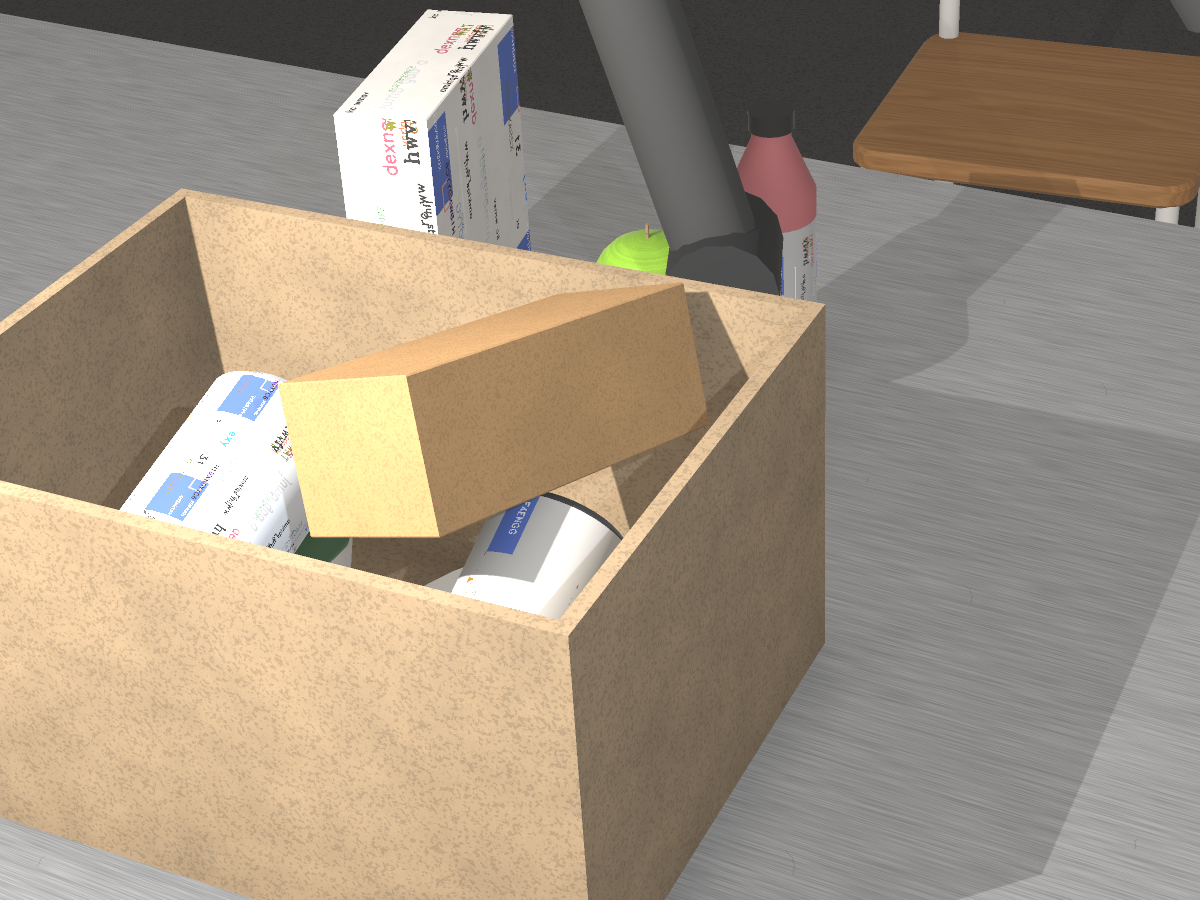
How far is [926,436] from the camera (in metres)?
1.452

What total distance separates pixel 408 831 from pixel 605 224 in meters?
0.772

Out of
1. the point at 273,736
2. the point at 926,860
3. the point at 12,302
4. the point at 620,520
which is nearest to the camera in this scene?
the point at 273,736

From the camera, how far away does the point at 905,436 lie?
4.767 feet

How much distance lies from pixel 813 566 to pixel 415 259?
278 mm

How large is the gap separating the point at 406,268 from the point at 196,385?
176 mm

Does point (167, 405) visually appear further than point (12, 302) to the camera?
No

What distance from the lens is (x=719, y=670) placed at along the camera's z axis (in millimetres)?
1118

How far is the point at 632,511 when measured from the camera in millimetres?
1277

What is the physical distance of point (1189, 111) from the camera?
293.4 cm

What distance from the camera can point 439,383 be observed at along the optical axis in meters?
1.025

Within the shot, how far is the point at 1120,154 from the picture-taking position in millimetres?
2838

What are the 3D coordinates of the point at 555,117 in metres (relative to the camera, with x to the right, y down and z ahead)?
(-0.038, -0.281, 1.898)

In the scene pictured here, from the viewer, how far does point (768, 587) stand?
1.163 meters

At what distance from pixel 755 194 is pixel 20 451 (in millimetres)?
507

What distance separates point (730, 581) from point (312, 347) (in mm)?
340

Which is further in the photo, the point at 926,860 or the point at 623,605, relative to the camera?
the point at 926,860

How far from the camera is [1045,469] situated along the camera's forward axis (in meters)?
1.413

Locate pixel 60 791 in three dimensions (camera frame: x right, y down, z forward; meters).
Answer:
(-0.276, 0.175, 1.152)

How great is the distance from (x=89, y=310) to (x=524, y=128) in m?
0.704

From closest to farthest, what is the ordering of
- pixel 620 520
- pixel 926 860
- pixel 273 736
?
pixel 273 736
pixel 926 860
pixel 620 520

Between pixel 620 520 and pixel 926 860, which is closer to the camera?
pixel 926 860

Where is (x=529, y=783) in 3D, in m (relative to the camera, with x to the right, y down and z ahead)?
(-0.031, 0.147, 0.991)
